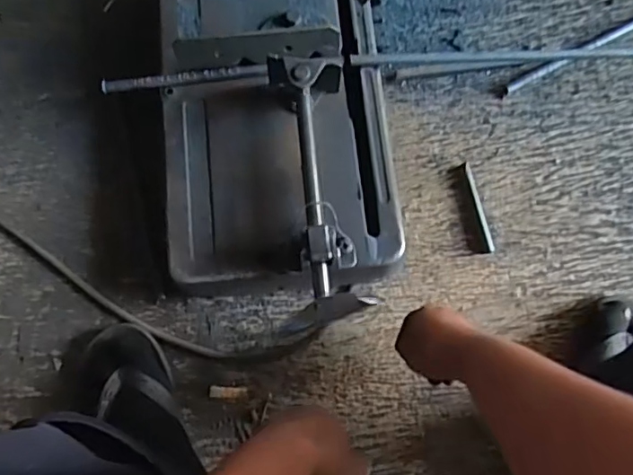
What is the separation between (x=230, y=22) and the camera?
644 millimetres

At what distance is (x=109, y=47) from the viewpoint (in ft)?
2.319

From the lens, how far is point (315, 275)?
0.541 metres

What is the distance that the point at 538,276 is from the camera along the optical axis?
647 millimetres

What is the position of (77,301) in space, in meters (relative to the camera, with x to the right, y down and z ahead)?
(-0.276, 0.074, 0.636)

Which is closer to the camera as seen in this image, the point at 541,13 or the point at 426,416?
the point at 426,416

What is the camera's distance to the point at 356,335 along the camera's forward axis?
630mm

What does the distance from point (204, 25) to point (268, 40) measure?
96 mm

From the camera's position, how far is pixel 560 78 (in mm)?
696

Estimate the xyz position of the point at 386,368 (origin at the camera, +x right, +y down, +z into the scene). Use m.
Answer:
(0.078, 0.146, 0.622)

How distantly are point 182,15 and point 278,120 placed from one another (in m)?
0.174

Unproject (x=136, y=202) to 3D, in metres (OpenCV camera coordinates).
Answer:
(-0.213, -0.041, 0.650)

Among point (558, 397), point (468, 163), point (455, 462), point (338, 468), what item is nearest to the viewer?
point (558, 397)

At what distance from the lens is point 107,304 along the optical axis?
634mm

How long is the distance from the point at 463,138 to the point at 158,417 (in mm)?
468

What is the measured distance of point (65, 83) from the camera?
697mm

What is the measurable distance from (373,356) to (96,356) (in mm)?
303

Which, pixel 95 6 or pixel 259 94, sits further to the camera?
pixel 95 6

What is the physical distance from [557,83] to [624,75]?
82mm

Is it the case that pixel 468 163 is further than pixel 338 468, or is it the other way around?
pixel 468 163

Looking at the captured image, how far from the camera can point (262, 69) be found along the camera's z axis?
24.12 inches

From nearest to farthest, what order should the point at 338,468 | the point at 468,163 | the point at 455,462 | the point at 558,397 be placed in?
the point at 558,397, the point at 338,468, the point at 455,462, the point at 468,163

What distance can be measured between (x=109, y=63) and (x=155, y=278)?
0.293m
